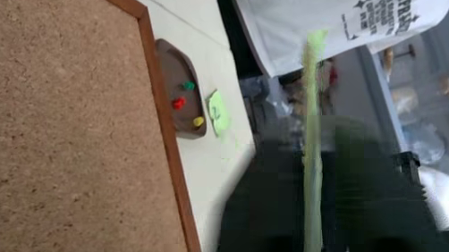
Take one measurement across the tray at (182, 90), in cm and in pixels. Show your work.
Actual size ≈ 9.2 cm
Edges: (172, 45), (194, 138)
Size in pixels = √((194 - 172)² + (138 - 45)²) = 96 px
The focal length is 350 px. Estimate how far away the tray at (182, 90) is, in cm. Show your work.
Depth = focal length · actual size / size in pixels = 350 · 9.2 / 96 = 33.5 cm
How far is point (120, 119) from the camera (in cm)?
21.8
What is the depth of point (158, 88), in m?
0.279
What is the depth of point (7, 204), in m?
0.130
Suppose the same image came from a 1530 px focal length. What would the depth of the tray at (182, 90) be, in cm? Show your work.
Depth = focal length · actual size / size in pixels = 1530 · 9.2 / 96 = 146.6 cm
